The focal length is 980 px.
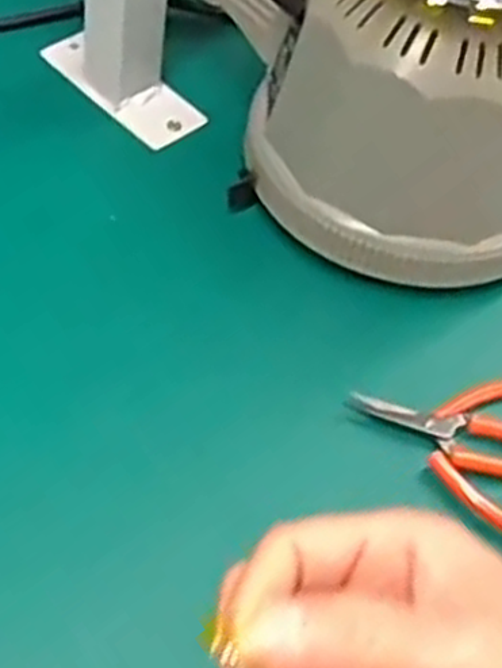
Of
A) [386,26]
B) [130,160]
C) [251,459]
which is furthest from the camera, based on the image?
[130,160]

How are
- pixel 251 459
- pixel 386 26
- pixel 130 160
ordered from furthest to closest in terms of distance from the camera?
pixel 130 160 → pixel 251 459 → pixel 386 26

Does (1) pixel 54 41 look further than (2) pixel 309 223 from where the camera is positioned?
Yes

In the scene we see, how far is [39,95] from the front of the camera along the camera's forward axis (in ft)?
1.700

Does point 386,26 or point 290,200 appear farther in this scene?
point 290,200

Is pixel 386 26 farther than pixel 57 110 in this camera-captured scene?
No

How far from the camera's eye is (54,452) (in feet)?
1.442

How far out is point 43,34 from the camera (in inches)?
21.46

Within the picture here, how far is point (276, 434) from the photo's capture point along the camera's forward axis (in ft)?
1.431

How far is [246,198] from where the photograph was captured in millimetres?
479

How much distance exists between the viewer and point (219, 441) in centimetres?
44.0

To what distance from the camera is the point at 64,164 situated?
49.3 cm

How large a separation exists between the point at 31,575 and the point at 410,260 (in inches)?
8.66

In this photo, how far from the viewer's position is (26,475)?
0.436 metres

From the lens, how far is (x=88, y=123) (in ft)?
1.677

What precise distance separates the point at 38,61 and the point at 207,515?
268 mm

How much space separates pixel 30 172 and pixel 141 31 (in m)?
0.091

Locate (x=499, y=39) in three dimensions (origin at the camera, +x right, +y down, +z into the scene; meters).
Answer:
(0.097, -0.116, 0.386)

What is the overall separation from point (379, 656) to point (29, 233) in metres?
0.294

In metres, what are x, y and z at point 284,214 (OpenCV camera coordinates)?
(0.016, -0.057, 0.462)

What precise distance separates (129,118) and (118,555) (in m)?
0.227

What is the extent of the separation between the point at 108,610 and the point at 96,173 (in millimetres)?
213

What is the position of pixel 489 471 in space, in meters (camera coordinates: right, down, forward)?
(0.097, 0.056, 0.409)
